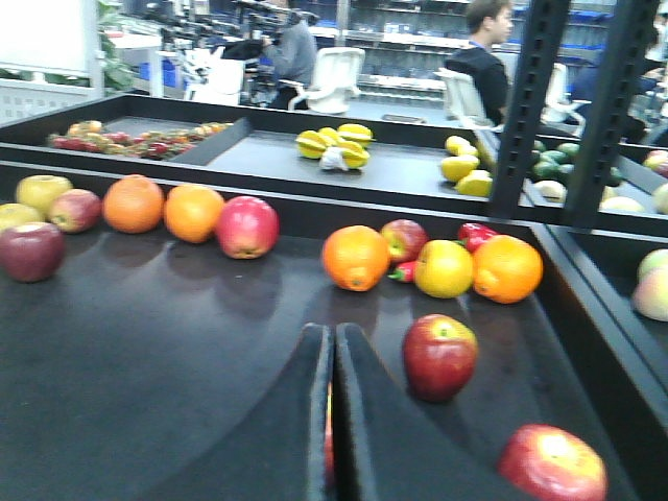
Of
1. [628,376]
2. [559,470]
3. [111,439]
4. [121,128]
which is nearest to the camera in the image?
[559,470]

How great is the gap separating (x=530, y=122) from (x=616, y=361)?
1.438 feet

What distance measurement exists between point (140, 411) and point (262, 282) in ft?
0.95

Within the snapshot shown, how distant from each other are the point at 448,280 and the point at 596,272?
20.1 cm

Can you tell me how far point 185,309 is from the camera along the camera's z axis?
0.67m

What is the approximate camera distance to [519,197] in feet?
2.88

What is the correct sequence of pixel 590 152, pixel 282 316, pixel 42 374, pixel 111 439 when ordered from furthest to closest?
pixel 590 152
pixel 282 316
pixel 42 374
pixel 111 439

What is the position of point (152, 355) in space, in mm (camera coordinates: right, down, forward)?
(-196, 133, 572)

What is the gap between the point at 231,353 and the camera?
58.5 centimetres

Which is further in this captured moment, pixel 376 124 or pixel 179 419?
pixel 376 124

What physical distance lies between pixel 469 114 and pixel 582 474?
2.65m

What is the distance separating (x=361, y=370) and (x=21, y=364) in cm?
56.4

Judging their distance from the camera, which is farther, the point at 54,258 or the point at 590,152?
the point at 590,152

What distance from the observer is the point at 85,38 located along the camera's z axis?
157.4 cm

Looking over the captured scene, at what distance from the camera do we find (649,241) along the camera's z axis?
2.750ft

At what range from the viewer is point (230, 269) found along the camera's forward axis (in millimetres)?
781

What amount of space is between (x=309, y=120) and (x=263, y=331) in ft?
3.78

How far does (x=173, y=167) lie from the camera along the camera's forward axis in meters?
1.02

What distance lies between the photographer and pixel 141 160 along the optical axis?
1.04 meters

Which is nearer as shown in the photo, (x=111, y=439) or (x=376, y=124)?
(x=111, y=439)

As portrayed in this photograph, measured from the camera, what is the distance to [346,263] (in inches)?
27.83

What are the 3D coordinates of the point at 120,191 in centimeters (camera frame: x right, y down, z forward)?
(-34.0, -7.0, 83.9)

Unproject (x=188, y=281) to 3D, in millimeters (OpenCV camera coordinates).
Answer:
(-203, 66, 735)
